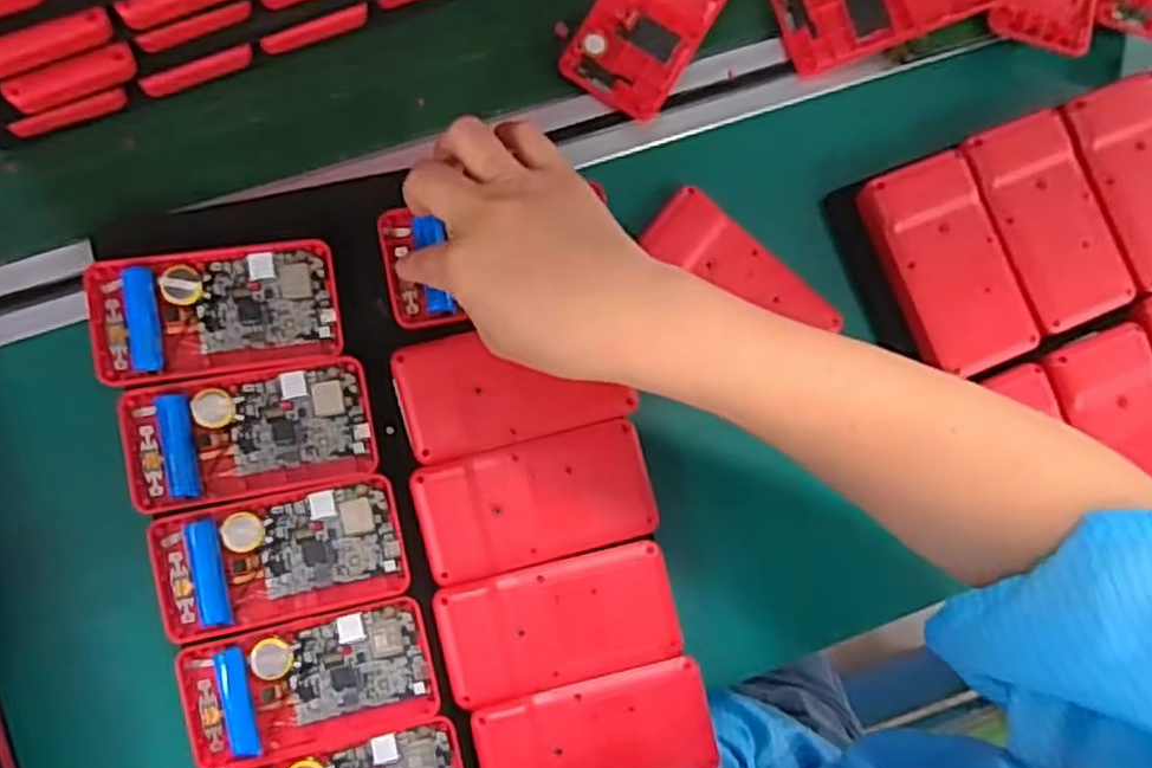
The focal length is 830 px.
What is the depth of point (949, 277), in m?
0.46
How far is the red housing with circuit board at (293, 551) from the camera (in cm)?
41.8
